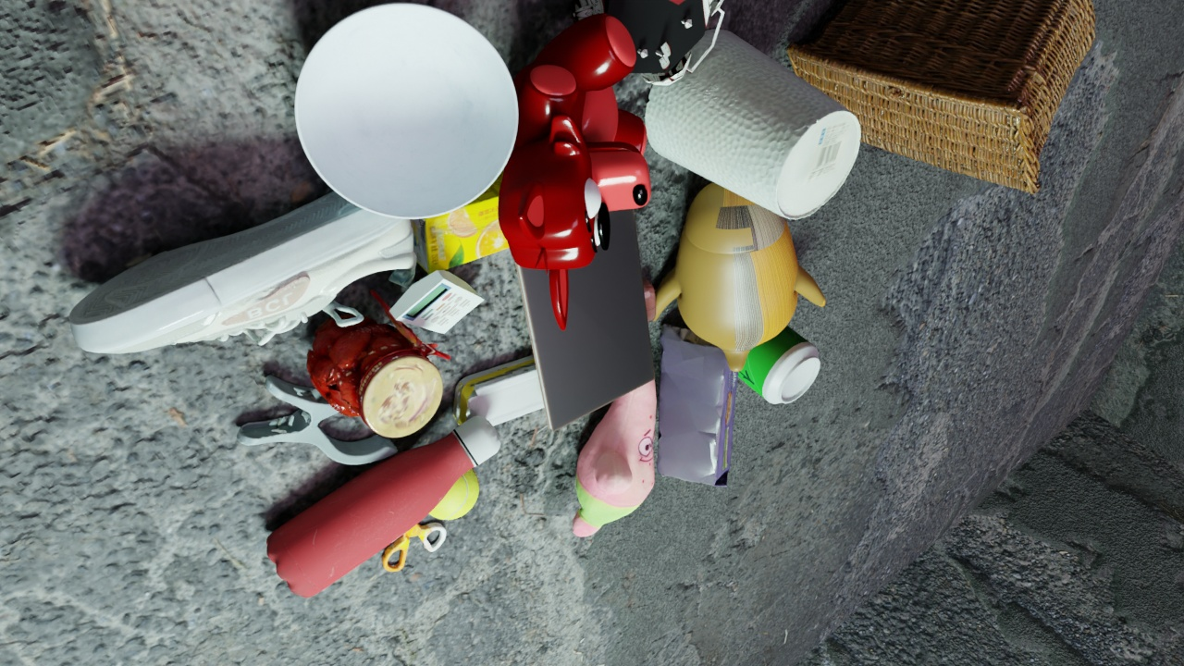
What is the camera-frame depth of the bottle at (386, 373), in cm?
70.1
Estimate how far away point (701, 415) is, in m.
1.007
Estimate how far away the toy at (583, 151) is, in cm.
65.1
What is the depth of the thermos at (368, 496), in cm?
82.8
